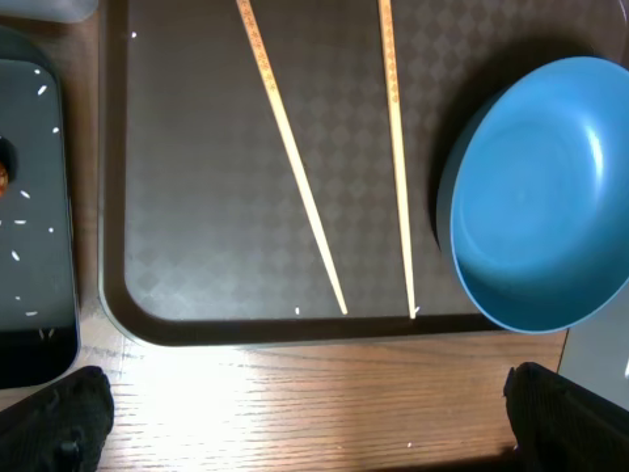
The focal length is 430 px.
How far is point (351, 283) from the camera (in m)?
0.32
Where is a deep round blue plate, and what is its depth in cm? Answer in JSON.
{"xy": [557, 203], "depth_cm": 36.2}
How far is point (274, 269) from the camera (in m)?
0.30
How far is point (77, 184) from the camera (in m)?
0.26
